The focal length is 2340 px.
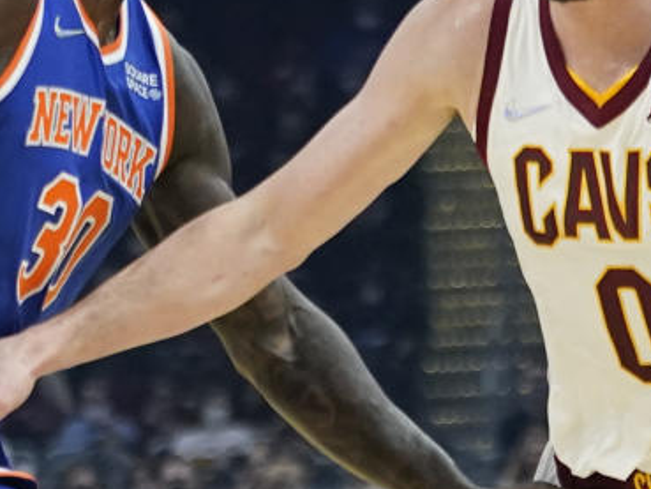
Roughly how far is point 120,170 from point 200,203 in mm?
371

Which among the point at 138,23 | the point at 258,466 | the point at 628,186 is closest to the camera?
the point at 628,186

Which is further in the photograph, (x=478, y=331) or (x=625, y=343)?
(x=478, y=331)

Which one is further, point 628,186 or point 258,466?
point 258,466

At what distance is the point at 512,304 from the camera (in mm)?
14142

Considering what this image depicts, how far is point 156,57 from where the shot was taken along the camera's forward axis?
430 cm

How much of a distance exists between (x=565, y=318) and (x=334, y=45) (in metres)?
12.9

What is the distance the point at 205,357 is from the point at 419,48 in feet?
35.7

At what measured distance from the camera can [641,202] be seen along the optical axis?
3.63 m

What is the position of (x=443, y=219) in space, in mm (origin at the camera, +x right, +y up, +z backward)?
(774, 162, -15304)

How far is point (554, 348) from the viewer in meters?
3.88

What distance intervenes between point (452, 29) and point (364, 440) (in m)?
1.01

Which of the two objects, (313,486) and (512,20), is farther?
(313,486)

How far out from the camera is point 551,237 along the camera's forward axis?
12.3 feet

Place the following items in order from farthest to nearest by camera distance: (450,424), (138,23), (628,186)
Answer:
(450,424) → (138,23) → (628,186)

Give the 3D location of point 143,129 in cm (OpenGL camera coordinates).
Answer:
(-33, 21, -423)

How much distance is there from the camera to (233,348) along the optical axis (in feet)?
15.2

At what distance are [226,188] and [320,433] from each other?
509 mm

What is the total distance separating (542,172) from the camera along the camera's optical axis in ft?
12.2

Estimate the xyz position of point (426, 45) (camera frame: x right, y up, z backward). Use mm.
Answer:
(166, 329, -3844)

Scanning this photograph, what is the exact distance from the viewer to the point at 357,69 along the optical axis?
16.3 meters

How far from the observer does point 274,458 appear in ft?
38.5

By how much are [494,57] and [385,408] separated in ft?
3.28
